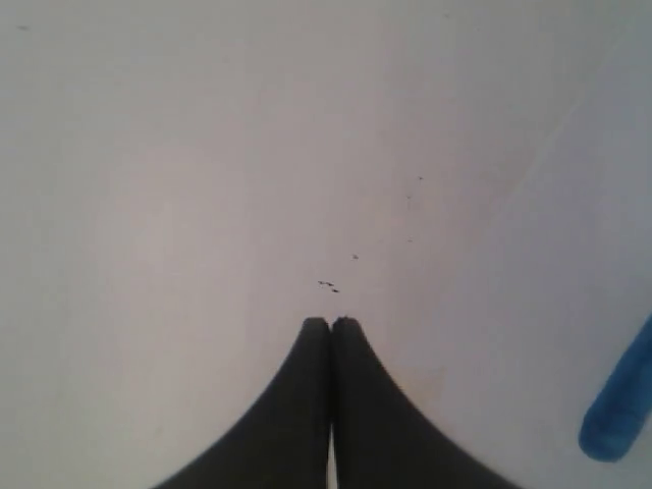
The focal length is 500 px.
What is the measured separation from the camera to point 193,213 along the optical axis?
21.3cm

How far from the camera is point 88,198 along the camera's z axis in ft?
0.701

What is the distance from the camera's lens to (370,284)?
0.694 ft

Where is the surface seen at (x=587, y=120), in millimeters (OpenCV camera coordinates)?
(113, -43, 218)

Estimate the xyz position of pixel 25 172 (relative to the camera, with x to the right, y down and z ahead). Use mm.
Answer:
(-126, -21, 215)

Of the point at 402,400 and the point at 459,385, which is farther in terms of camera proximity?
the point at 459,385

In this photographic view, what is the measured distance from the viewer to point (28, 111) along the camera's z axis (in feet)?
0.713

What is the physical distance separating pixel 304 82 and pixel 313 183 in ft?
0.148

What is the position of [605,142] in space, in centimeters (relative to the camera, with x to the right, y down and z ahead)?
(12.0, -3.4, 21.7)

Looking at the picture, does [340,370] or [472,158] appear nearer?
[340,370]

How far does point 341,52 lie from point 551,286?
0.441 ft

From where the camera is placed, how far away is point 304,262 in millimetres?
212

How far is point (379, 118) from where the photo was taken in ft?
0.714

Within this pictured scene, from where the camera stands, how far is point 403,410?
0.079 m

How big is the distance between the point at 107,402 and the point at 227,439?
162 millimetres

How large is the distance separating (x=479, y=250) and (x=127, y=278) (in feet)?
0.486

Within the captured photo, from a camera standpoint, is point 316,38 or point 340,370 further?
point 316,38

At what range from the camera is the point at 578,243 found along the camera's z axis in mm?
214

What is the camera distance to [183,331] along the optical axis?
0.209m

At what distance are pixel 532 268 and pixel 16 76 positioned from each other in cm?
23.5

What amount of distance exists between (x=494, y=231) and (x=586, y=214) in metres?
0.040
